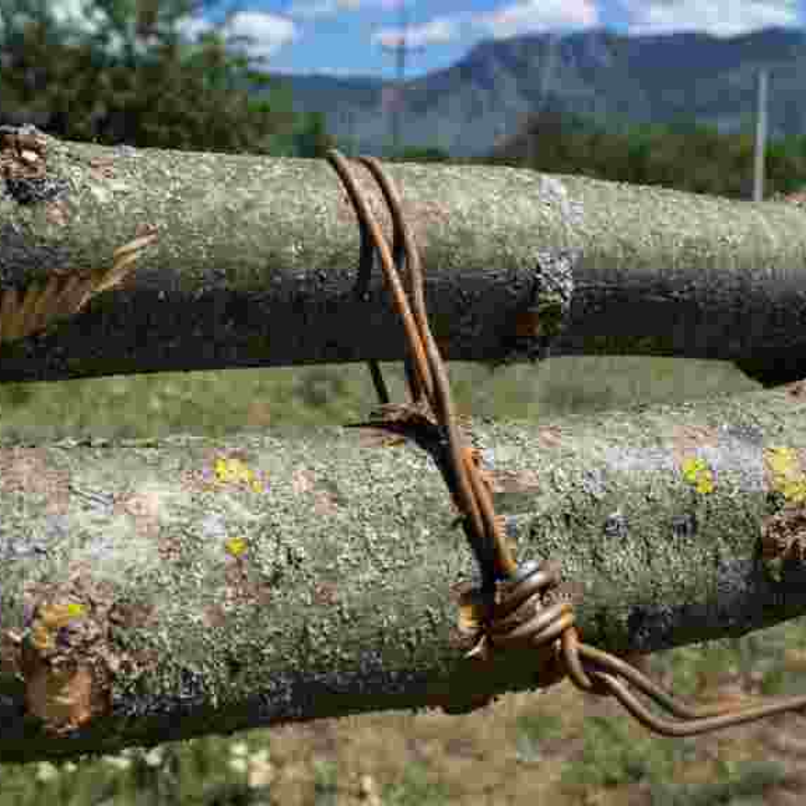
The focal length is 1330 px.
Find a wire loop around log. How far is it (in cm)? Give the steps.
Location: (486, 538)
Opposite edges: (326, 156), (705, 732)
Span in pixels = √((705 − 326)² + (732 − 156)²) = 690 px
Real span ≈ 27.6 cm
Depth = focal length × real span / span in pixels = 1330 × 27.6 / 690 = 53.2 cm
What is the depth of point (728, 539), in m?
0.591
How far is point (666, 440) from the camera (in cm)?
59.0
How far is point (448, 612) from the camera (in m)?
0.524
